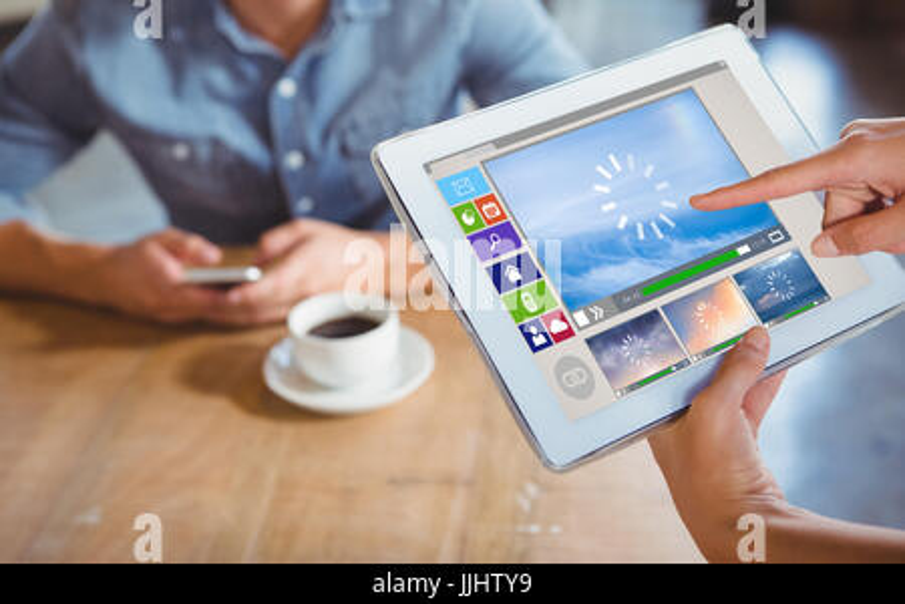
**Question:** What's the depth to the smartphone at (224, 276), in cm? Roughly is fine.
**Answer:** 112 centimeters

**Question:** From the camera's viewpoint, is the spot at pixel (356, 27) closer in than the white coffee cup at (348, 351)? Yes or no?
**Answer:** No

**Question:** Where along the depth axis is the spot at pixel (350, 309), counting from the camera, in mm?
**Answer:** 1054 millimeters

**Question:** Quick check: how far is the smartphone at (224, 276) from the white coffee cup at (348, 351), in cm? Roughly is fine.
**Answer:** 18 centimeters

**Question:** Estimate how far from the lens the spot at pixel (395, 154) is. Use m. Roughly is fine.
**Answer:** 0.84 meters

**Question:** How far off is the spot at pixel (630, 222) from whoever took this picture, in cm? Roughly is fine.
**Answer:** 85 centimeters

